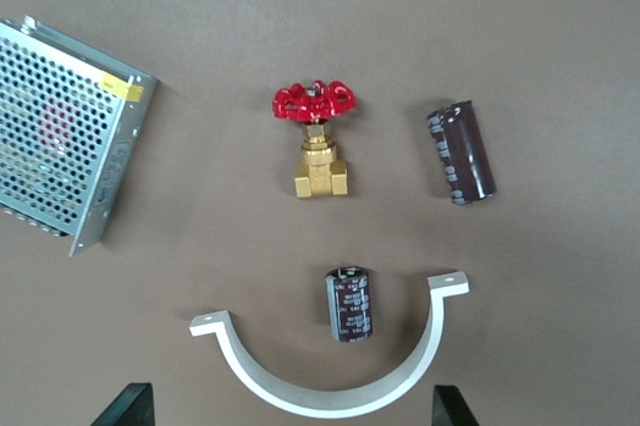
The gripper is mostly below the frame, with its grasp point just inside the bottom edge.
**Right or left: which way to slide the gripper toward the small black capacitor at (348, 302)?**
Looks like right.

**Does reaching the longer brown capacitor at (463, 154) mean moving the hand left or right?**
That's right.

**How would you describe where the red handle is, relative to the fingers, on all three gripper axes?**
Roughly 7 mm to the right, 127 mm up and 128 mm forward.

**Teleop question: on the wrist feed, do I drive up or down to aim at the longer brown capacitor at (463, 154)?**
Looks like up.

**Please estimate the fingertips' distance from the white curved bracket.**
It's 208 mm.

